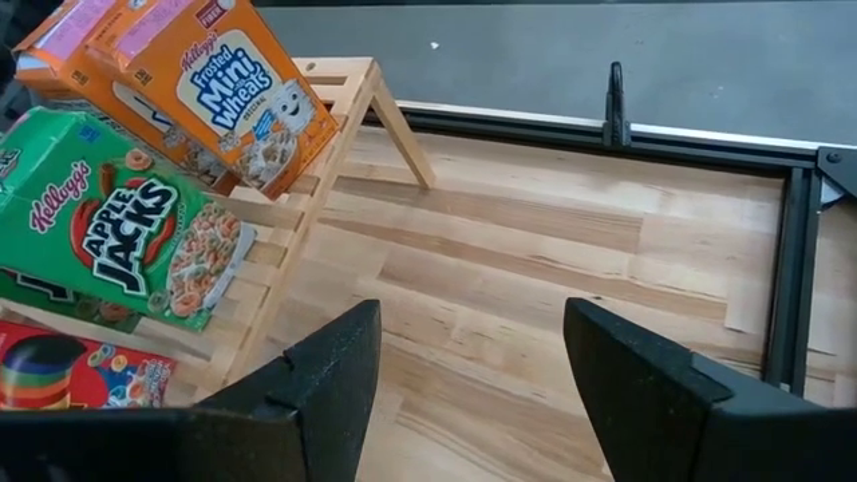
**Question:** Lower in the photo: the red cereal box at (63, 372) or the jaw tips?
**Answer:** The red cereal box at (63, 372)

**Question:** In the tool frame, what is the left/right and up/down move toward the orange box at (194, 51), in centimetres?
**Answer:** 13.3 centimetres to the left and 6.9 centimetres up

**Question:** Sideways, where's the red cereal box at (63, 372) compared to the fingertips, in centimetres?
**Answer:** 19.1 centimetres to the left

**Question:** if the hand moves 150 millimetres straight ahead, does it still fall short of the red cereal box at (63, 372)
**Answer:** Nope

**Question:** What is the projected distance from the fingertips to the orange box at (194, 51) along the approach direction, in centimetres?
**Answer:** Roughly 14.1 centimetres

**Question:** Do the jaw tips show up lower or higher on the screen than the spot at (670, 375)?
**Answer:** Higher

